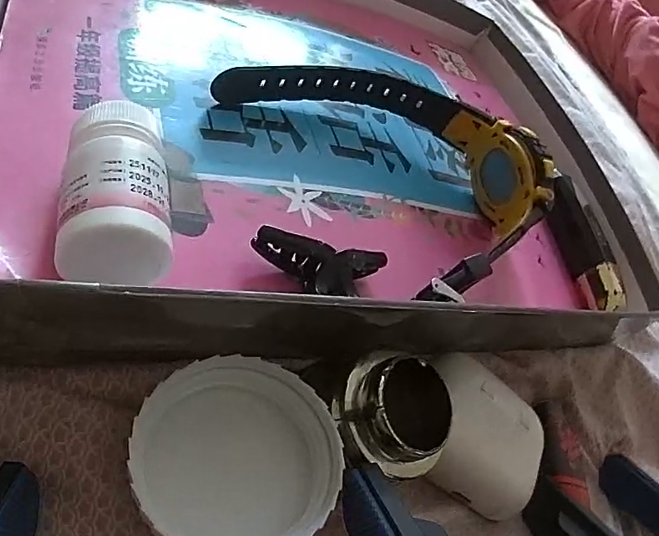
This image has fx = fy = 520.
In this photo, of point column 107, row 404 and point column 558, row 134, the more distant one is point column 558, row 134.
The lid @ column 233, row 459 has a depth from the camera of 11 cm.
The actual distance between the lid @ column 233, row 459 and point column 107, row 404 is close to 3 cm.
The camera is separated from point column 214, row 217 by 15 cm.
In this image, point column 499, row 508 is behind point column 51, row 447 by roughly 6 cm.
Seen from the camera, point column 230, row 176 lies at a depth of 16 cm.
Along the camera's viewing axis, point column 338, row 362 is 14 cm out.
